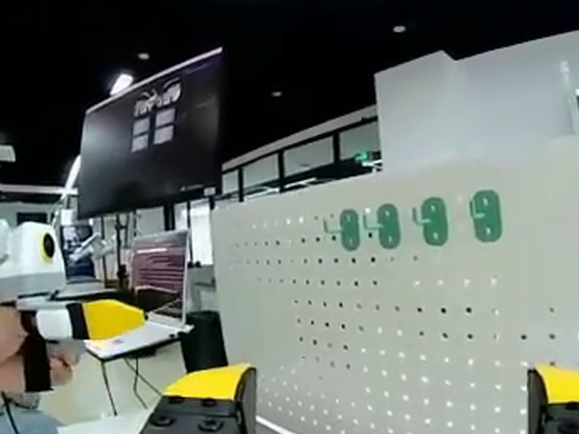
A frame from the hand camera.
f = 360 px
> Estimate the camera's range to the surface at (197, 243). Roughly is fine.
About 541 cm.
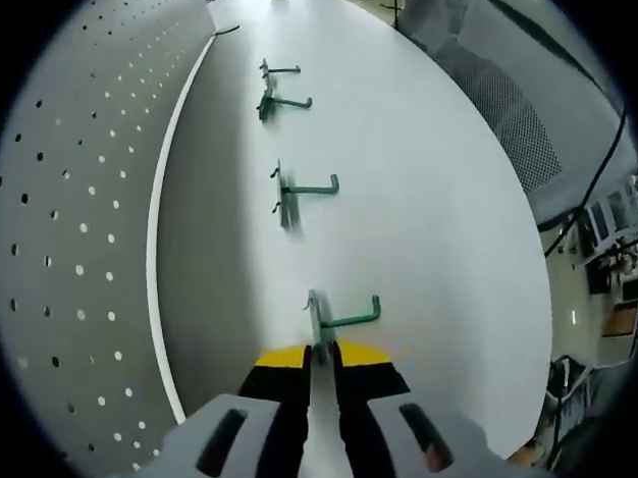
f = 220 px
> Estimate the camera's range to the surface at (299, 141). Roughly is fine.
About 16 cm.
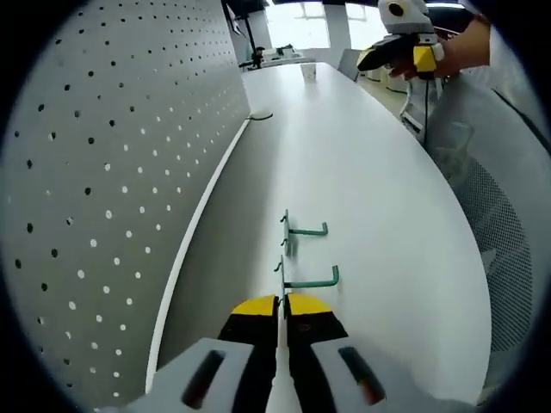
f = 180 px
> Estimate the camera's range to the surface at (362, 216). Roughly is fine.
About 18 cm.
